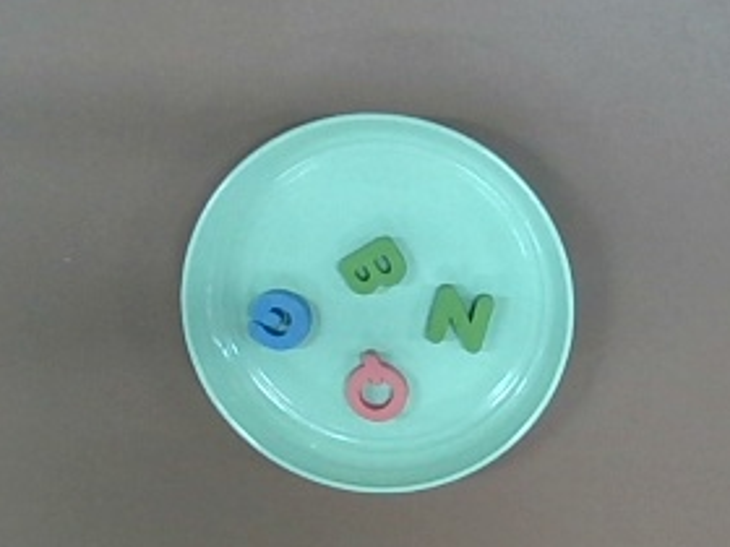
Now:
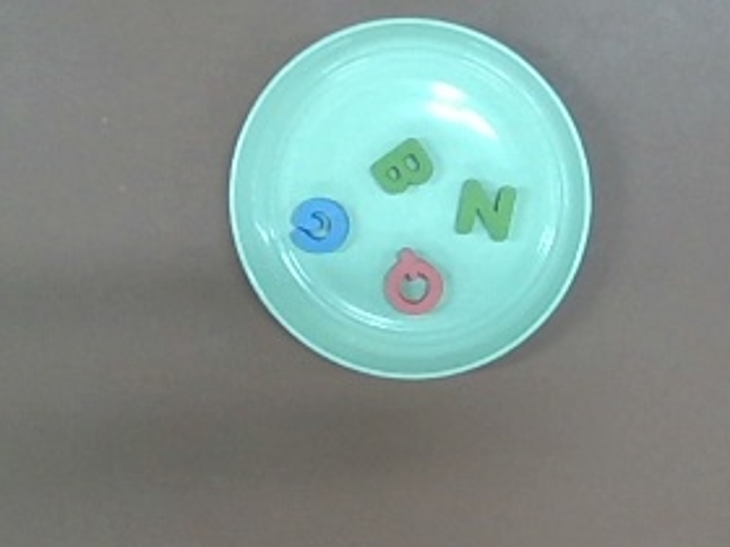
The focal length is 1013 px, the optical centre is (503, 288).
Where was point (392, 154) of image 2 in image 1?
[362, 252]
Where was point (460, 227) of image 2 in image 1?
[431, 335]
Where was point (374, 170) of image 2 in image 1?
[341, 267]
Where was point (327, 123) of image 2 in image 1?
[293, 212]
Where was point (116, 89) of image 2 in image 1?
[64, 156]
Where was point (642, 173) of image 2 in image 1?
[632, 288]
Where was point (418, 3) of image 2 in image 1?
[401, 89]
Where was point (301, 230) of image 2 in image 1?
[258, 324]
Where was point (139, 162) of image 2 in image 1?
[87, 236]
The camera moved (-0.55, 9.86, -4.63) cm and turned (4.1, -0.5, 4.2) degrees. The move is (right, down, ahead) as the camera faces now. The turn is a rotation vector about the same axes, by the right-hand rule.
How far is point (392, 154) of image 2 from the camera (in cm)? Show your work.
In image 1: (362, 252)
Lens distortion: small
Corrected for the turn = (362, 252) rotated by (-4.1, 0.5, -4.2) degrees = (371, 335)
Parallax in y = 335 - 154 = 181 px
Pixels from centre = 335 - 288 = 47 px
Depth = (focal length × move down - pixels from centre × move ahead) / parallax = (1013 × 9.86 - 47 × (-4.63)) / 181 = (9988.18 - (-217.61)) / 181 = 10205.79 / 181 = 56.4 cm
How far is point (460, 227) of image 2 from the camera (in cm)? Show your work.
In image 1: (431, 335)
Lens distortion: small
Corrected for the turn = (431, 335) rotated by (-4.1, 0.5, -4.2) degrees = (446, 413)
Parallax in y = 413 - 227 = 186 px
Pixels from centre = 413 - 288 = 125 px
Depth = (focal length × move down - pixels from centre × move ahead) / parallax = (1013 × 9.86 - 125 × (-4.63)) / 186 = (9988.18 - (-578.75)) / 186 = 10566.93 / 186 = 56.8 cm
